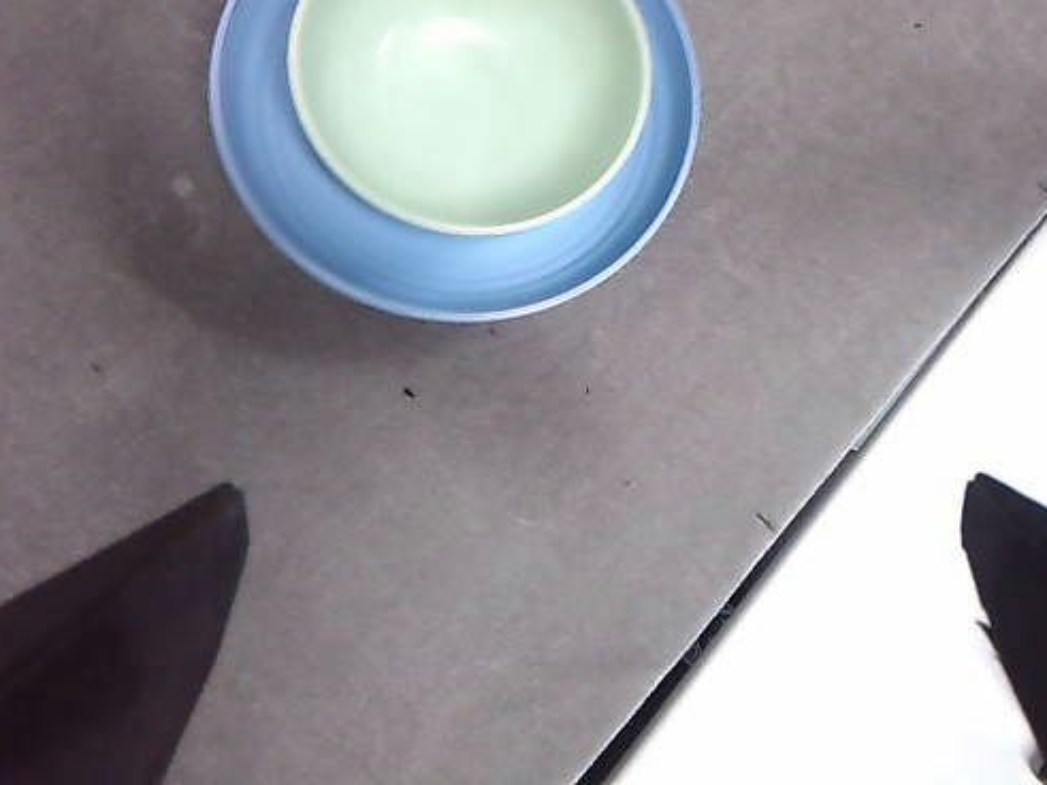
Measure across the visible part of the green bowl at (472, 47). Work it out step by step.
Physical span ≈ 14.5 cm
Edge pixels: (288, 67), (649, 67)
Apparent span = 649 - 288 = 361 px
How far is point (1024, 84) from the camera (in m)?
0.493
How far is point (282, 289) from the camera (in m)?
0.413
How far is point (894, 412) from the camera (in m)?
0.428
